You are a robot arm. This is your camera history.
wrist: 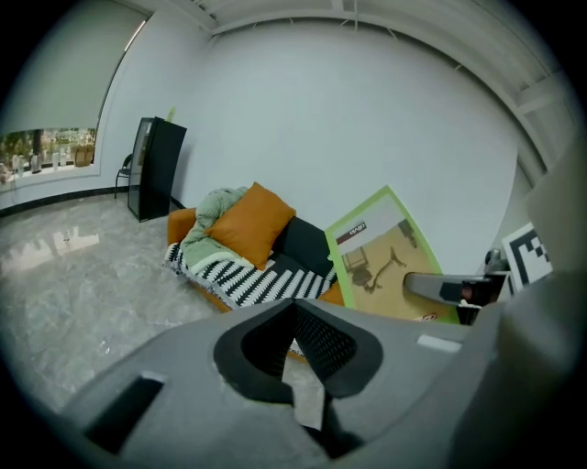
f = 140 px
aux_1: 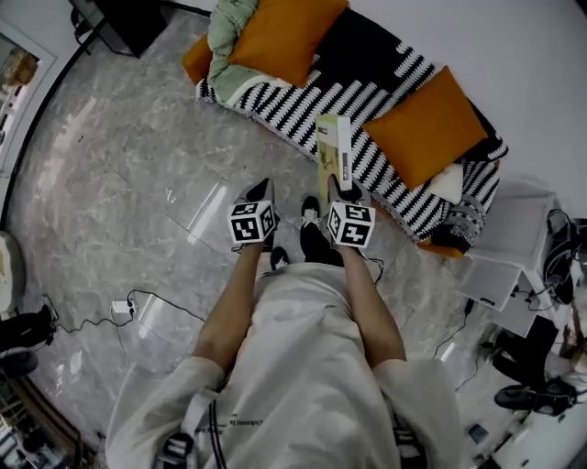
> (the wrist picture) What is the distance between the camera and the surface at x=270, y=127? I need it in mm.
988mm
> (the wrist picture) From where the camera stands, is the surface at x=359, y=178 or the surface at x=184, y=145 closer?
the surface at x=359, y=178
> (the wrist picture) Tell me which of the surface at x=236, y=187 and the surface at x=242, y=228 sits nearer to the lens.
the surface at x=242, y=228
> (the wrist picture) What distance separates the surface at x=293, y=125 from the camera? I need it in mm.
936mm
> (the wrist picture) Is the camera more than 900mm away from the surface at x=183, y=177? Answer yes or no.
yes
